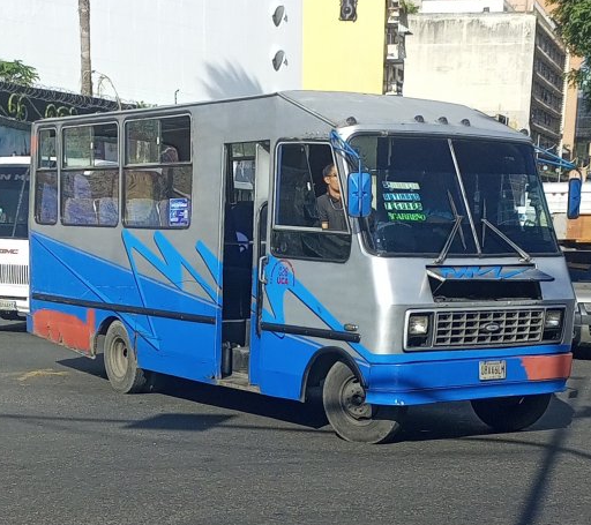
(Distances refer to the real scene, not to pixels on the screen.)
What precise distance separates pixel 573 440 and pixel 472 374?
1.30 metres

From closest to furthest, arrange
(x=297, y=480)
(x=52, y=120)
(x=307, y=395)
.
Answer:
(x=297, y=480), (x=307, y=395), (x=52, y=120)

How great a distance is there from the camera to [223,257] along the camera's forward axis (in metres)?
9.72

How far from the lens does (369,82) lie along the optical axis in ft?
204

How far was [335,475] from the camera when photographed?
7629mm

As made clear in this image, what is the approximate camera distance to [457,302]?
8.26 m

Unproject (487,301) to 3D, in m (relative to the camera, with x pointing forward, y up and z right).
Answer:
(8.37, -0.31, 1.50)

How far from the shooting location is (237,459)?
8.16m

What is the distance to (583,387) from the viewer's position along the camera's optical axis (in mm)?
12341

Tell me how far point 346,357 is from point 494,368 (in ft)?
3.85

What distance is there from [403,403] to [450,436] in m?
1.23

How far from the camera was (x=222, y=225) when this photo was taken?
31.9 feet

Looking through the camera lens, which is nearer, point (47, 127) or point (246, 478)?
point (246, 478)

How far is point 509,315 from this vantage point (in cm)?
849

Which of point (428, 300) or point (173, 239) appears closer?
point (428, 300)

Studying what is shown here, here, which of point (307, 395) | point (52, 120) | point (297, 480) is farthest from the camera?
point (52, 120)

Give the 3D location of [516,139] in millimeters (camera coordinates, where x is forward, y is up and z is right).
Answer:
(9249, 1067, 1911)

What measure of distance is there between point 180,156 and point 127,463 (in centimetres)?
339

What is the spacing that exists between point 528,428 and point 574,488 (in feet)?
7.15

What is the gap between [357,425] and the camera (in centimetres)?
867

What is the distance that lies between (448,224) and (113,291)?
168 inches

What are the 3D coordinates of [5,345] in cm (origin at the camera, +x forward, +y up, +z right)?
(1506, -116, -406)

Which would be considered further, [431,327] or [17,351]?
[17,351]
